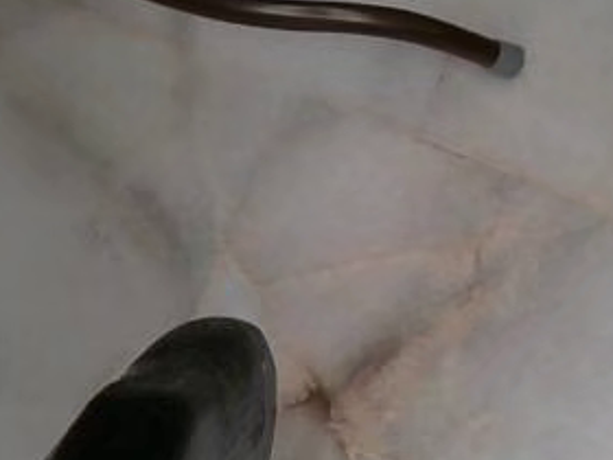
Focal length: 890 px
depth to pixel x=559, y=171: 27 in
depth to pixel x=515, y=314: 26 in
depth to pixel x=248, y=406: 4 in
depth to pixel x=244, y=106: 30 in
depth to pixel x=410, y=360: 26 in
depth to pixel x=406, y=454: 26 in
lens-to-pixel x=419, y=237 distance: 27 in
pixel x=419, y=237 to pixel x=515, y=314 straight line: 4 in
